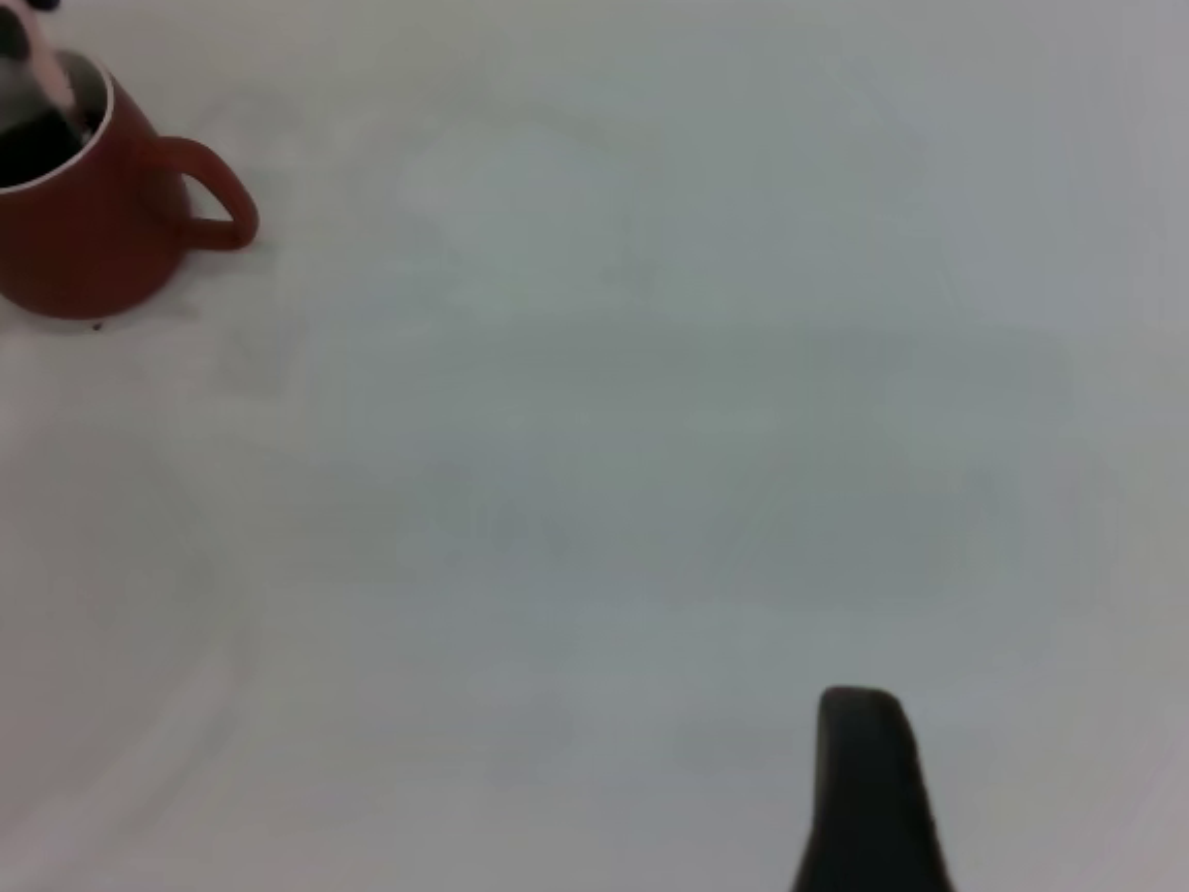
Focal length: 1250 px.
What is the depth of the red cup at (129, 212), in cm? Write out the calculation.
Actual span ≈ 9.4 cm
Endpoints: (129, 96), (129, 308)
Span in the image = 308 - 96 = 212 px
Depth = focal length · actual span / span in the image = 1250 · 9.4 / 212 = 55.4 cm
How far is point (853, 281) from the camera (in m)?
0.579
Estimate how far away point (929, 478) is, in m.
0.529
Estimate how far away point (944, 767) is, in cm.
46.9
